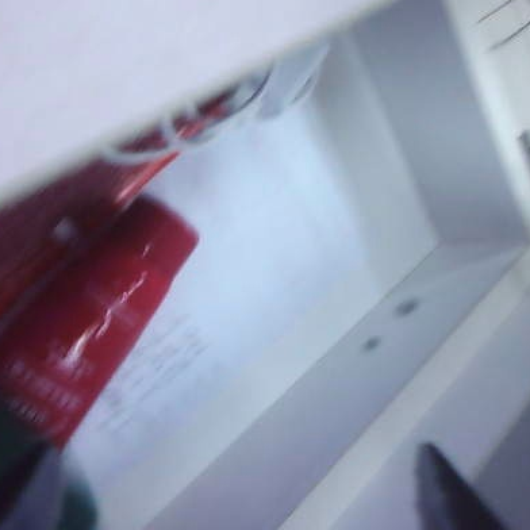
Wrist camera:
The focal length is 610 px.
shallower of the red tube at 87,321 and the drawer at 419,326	The red tube.
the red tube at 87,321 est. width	0.039 m.
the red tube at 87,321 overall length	0.090 m.
